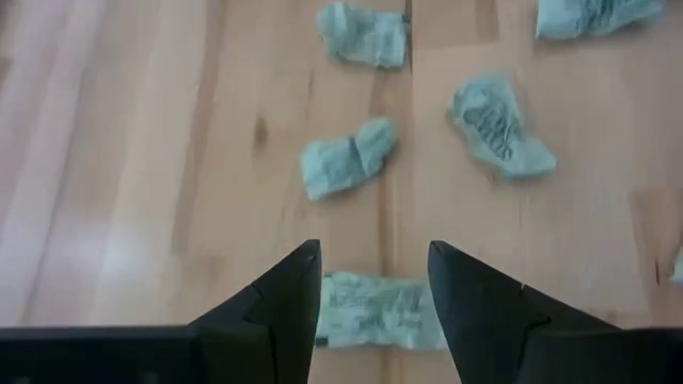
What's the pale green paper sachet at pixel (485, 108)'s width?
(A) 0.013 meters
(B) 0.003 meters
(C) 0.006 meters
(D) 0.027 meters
D

